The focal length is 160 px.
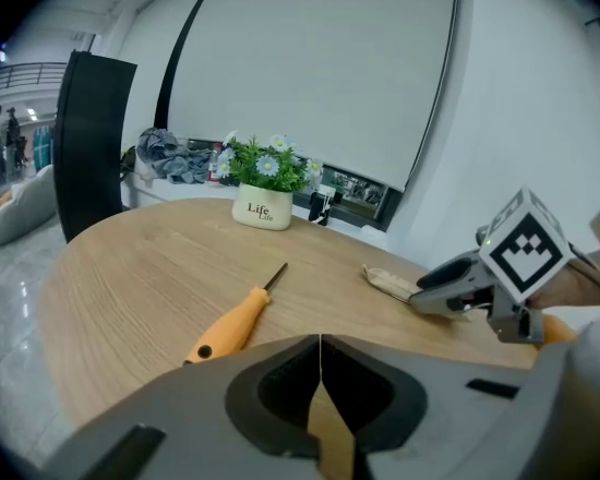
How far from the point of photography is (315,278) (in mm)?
223

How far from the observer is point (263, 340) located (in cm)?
12.5

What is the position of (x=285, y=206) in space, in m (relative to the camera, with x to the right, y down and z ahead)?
(-0.030, -0.068, 0.332)

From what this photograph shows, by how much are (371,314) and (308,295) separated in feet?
0.273

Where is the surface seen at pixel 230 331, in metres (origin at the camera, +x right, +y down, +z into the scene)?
(-0.051, 0.064, 0.105)

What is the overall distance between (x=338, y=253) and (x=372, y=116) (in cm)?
57.6

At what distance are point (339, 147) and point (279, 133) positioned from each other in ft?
0.942

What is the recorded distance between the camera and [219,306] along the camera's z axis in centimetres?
14.6

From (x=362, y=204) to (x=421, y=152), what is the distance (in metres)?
0.569

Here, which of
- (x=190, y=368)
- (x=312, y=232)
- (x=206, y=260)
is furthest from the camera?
(x=312, y=232)

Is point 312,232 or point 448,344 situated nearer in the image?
point 448,344

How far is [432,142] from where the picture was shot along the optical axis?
0.446 metres

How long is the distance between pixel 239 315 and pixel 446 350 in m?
0.247

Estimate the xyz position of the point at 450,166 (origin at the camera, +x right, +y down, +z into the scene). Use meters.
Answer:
(0.454, -0.239, 0.368)

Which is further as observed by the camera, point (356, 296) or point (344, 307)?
point (356, 296)

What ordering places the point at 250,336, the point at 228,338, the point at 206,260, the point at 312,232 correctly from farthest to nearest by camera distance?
the point at 312,232 → the point at 206,260 → the point at 250,336 → the point at 228,338

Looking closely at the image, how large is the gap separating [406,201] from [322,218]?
0.353m

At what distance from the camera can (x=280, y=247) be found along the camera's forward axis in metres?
0.282

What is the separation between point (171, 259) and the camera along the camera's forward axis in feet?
0.602

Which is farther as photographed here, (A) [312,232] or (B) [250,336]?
(A) [312,232]

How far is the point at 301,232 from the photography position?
0.365 meters

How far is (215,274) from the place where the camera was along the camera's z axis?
0.183 m

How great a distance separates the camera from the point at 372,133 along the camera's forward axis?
1.757ft
